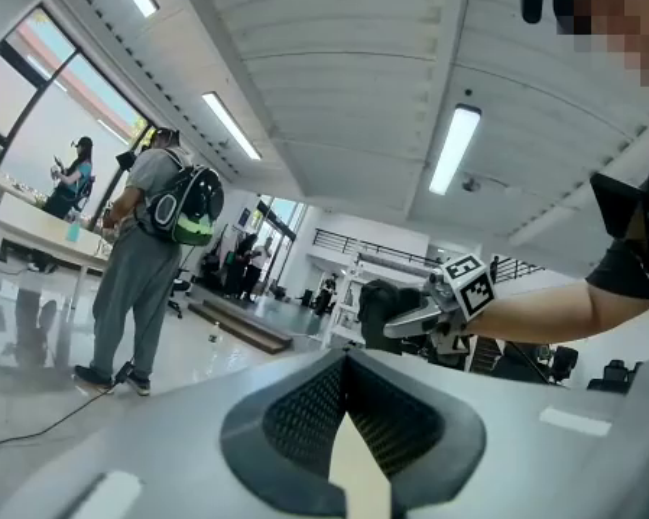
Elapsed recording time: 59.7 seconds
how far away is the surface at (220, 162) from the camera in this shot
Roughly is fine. 4.1 m
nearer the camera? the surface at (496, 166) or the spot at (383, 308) The spot at (383, 308)
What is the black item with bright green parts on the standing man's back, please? It is a backpack.
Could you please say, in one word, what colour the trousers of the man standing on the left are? Grey
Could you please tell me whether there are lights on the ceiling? Yes, there are.
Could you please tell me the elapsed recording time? The elapsed recording time is 59.7 seconds.
